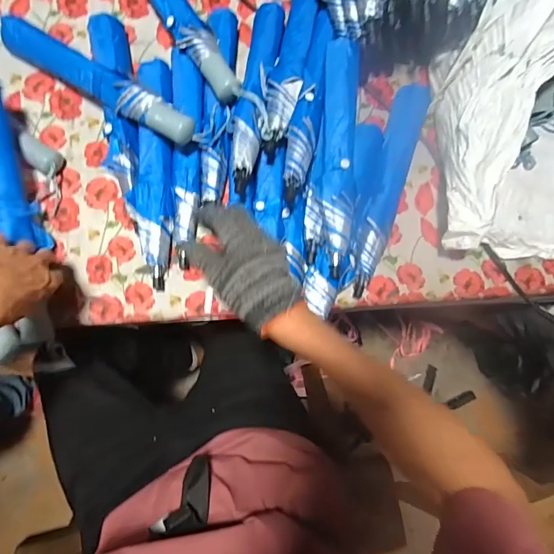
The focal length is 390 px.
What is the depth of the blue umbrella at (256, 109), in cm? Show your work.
Opposite edges: (272, 2), (235, 191)
Physical span ≈ 27.6 cm
Apparent span = sqrt((272 - 235)^2 + (191 - 2)^2) = 193 px
Depth = focal length * physical span / apparent span = 390 * 27.6 / 193 = 55.8 cm
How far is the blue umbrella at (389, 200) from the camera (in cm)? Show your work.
Opposite edges: (417, 81), (353, 295)
Physical span ≈ 33.1 cm
Apparent span = sqrt((417 - 353)^2 + (295 - 81)^2) = 223 px
Depth = focal length * physical span / apparent span = 390 * 33.1 / 223 = 57.9 cm
